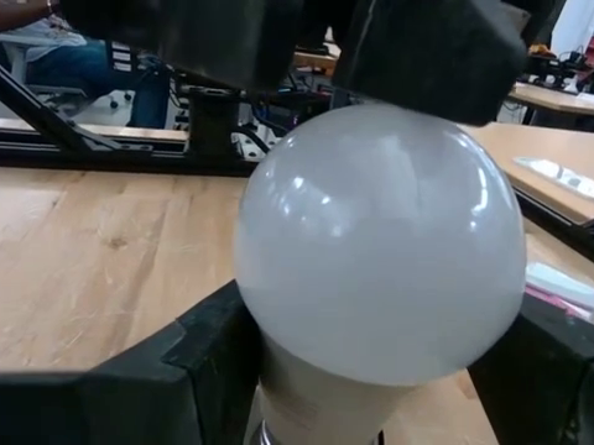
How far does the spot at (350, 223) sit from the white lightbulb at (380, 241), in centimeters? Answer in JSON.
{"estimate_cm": 0.5}
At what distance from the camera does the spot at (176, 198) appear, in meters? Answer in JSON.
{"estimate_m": 0.369}
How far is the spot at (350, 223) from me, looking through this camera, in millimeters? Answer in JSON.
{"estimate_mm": 63}
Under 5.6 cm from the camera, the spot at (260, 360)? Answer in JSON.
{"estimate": false}
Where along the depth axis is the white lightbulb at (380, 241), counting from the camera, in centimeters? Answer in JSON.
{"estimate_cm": 6.1}
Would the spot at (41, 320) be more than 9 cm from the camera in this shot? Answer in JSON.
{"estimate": true}
